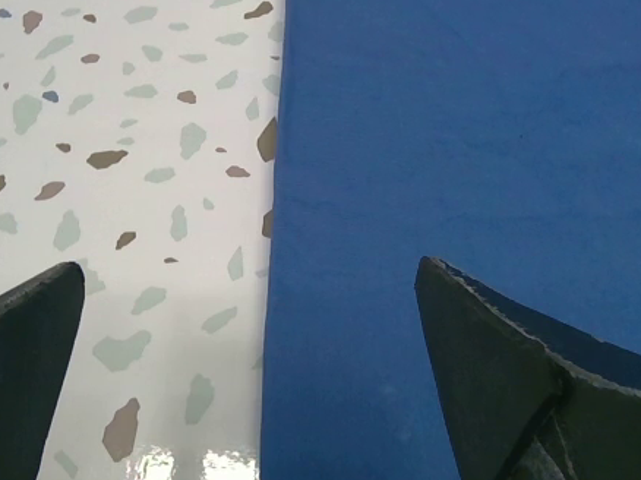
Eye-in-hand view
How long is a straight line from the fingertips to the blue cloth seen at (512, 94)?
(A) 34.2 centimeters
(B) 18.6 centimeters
(B)
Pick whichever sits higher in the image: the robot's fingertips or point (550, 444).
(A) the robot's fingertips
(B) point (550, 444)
(A)
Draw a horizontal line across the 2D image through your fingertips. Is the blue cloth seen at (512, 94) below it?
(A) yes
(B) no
(B)
